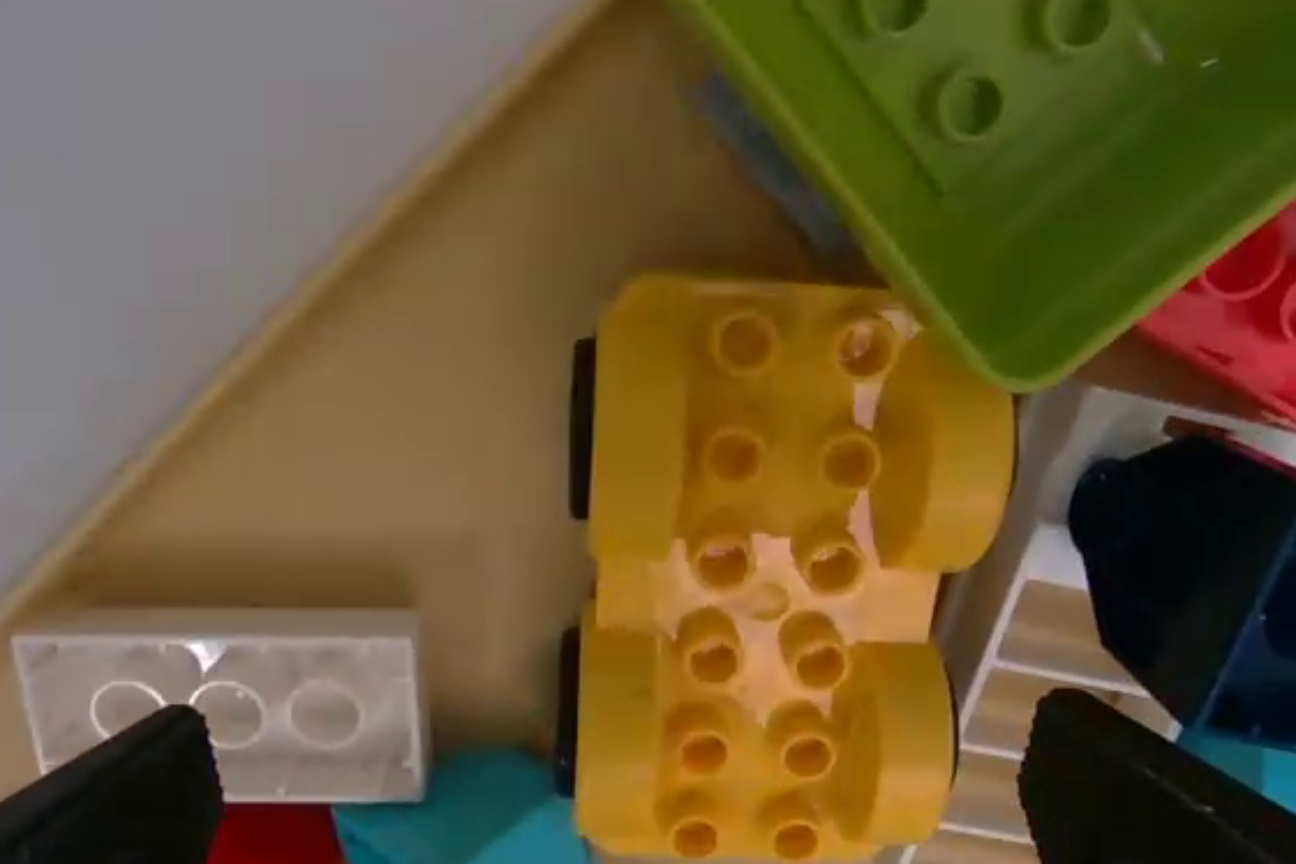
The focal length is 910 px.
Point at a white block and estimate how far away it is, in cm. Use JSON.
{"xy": [310, 701], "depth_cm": 14.9}
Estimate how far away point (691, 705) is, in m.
0.14
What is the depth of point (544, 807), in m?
0.15
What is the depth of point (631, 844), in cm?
13.8
